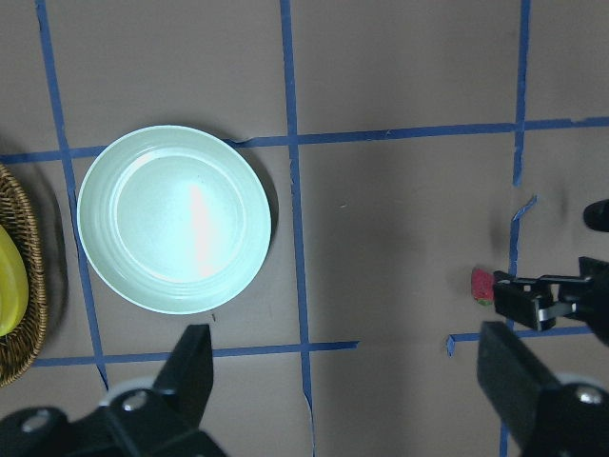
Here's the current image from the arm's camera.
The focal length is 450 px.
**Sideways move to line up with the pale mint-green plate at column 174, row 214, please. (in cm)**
Left 16.5cm

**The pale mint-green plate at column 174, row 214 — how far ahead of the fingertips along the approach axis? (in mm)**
316mm

